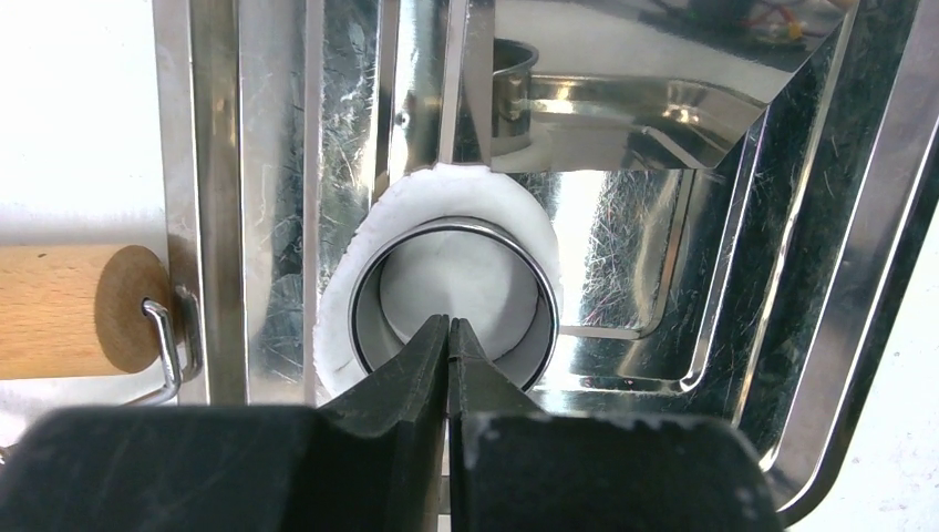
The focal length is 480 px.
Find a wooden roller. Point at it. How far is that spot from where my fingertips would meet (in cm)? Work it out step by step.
Where the fingertips would meet: pixel (450, 326), depth ≈ 14.9 cm
Wooden roller: pixel (76, 327), depth ≈ 12.9 cm
Forward = object depth - fingertip depth = 12.9 - 14.9 = -2.0 cm
Right of the fingertips ≈ -10.1 cm
Down from the fingertips ≈ -0.2 cm
Distance = √(forward² + right² + down²) = √((-2.0)² + (-10.1)² + (-0.2)²) = 10.3 cm
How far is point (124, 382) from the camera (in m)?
0.175
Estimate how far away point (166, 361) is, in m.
0.155
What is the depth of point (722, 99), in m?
0.159
